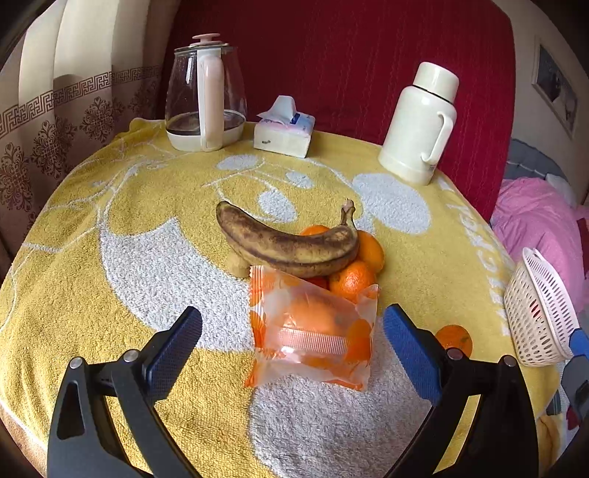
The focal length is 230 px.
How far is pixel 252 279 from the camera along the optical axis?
0.479 ft

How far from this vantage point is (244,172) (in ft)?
0.947

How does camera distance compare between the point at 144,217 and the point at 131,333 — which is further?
the point at 144,217

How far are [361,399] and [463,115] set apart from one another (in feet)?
3.810

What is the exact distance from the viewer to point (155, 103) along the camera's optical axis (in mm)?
703

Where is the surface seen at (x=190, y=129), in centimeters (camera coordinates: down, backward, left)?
(-18.1, -31.3, 16.9)

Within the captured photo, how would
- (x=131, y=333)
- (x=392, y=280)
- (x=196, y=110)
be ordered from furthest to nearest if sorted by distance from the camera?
(x=196, y=110)
(x=392, y=280)
(x=131, y=333)

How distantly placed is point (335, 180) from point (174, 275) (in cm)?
24.9

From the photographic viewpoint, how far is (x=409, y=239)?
0.841 ft

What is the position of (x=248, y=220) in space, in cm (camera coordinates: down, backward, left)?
(-1.3, -16.0, 3.3)

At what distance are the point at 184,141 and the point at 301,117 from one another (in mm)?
214

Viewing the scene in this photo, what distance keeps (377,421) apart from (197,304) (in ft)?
0.512

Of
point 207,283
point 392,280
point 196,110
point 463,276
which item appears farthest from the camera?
point 196,110

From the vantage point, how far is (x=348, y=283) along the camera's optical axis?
157mm

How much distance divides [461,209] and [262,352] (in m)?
0.440

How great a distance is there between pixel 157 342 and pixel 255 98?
90.8 cm

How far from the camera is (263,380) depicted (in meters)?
0.112

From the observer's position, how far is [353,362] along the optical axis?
10.7 centimetres

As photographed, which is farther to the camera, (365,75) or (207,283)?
(365,75)

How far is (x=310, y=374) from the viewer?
0.111 meters

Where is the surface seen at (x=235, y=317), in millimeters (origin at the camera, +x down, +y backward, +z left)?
(57, -156, 43)

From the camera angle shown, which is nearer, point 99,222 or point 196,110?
point 99,222

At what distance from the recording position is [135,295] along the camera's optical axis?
14.6cm
